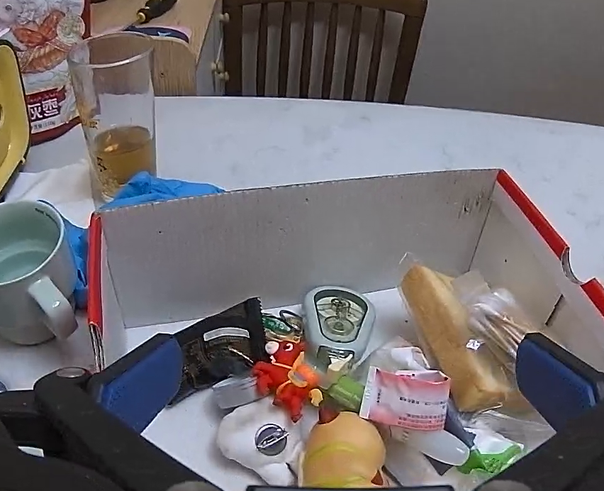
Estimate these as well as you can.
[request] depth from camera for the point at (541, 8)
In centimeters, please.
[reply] The depth is 116.8 cm.
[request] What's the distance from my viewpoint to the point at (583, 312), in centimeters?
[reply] It's about 28.4 cm away.
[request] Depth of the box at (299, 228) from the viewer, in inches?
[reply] Estimated at 13.8 in.
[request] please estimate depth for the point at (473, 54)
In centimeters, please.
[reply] That's 125.6 cm.
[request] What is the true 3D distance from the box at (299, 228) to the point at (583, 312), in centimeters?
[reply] I'd say 18.8 cm.
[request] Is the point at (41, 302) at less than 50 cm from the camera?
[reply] yes
